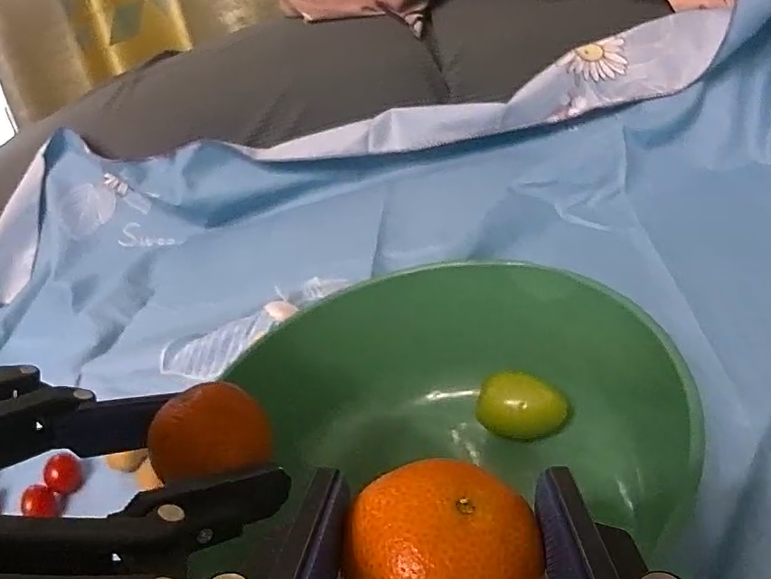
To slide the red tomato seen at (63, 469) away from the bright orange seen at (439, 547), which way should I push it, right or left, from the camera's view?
Left
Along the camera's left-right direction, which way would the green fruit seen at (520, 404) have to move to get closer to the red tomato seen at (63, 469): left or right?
Left
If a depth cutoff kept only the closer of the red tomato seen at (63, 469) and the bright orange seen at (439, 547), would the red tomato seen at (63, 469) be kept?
No
